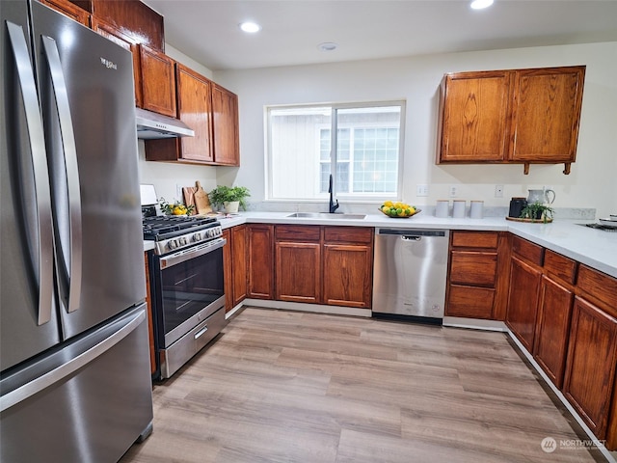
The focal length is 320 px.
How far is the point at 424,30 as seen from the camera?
2615mm

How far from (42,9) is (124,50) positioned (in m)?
0.37

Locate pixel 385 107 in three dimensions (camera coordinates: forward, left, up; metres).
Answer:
(3.40, -0.81, 1.31)

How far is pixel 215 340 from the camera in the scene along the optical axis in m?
2.59

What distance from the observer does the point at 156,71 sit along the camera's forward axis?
233 centimetres

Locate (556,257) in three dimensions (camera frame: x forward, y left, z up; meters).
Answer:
(1.89, -1.46, -0.15)

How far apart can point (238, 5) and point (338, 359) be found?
2.59 m

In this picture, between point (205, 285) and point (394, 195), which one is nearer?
point (205, 285)

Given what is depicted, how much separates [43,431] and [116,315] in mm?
452

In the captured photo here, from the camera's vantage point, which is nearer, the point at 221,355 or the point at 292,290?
the point at 221,355

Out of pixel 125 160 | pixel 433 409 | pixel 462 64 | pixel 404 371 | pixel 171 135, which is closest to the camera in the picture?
pixel 125 160

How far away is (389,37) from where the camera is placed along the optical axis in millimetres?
2750

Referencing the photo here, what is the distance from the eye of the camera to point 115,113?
1319 mm

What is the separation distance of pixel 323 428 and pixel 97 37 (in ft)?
6.63

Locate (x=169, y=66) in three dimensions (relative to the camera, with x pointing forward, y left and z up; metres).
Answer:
(2.47, 1.07, 1.27)

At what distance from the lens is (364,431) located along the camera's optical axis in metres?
1.65

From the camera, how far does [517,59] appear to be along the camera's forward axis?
298 centimetres

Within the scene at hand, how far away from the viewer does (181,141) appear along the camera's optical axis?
2643mm

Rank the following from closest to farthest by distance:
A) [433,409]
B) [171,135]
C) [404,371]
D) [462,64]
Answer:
[433,409]
[404,371]
[171,135]
[462,64]

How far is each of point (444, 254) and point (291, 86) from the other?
93.1 inches

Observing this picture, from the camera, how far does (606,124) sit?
2.89m

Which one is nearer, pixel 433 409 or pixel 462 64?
pixel 433 409

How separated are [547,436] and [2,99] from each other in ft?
8.47
